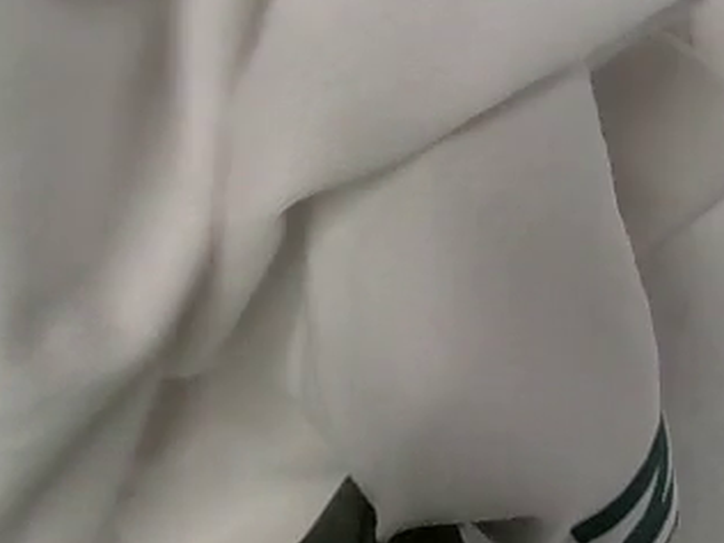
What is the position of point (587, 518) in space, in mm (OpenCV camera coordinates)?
(34, 37, 129)

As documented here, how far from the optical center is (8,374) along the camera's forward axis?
173 millimetres

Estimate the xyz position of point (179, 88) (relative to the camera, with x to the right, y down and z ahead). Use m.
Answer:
(-0.033, -0.033, 0.173)

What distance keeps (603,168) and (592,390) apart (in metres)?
0.033

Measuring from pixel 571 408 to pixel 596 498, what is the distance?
1.4 centimetres

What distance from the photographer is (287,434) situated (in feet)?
0.572

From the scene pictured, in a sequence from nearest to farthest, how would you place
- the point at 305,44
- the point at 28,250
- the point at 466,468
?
1. the point at 466,468
2. the point at 305,44
3. the point at 28,250

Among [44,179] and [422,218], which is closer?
[422,218]

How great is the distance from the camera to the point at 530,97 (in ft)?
0.434

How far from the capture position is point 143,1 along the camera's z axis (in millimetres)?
175

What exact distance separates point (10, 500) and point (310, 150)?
94 mm

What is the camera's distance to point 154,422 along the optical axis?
0.181 m

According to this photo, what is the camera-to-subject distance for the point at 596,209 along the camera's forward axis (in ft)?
0.437

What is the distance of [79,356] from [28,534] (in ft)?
0.128

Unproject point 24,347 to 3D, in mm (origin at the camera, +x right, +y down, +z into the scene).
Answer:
(-63, 15, 174)

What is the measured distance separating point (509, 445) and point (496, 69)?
0.054 meters

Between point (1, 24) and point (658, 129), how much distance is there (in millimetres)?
120

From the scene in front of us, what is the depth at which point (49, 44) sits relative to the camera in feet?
0.575

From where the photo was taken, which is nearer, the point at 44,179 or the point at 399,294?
the point at 399,294

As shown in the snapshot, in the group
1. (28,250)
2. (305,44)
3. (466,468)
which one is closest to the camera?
(466,468)

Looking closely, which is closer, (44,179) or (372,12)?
(372,12)

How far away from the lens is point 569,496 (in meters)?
0.128

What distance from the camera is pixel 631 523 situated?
0.450 feet
